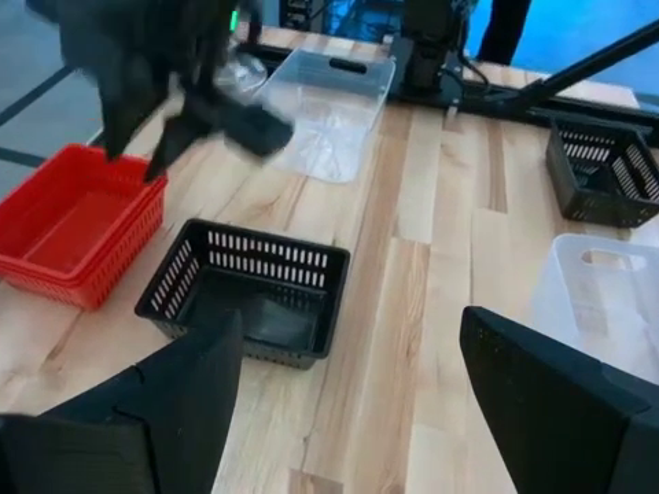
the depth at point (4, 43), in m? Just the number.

2.616

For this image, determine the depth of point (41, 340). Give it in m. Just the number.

0.372

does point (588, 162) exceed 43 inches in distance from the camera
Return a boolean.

false

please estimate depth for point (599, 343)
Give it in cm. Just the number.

42.5

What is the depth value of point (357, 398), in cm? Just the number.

36.6

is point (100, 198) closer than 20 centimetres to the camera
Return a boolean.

false

